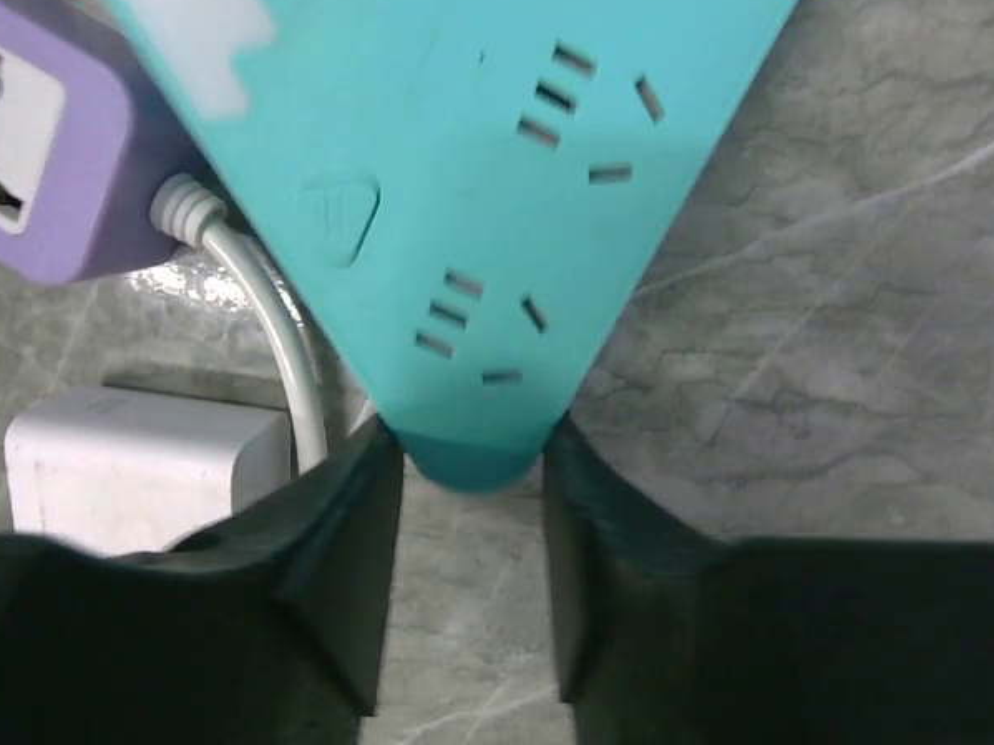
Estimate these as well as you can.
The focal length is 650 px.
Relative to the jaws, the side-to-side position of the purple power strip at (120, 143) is 7 cm left.
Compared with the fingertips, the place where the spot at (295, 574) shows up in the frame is lower.
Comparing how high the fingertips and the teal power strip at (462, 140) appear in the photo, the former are lower.
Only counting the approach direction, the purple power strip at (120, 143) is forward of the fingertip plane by 3 cm.
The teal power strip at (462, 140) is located 7 cm from the end effector's fingertips.
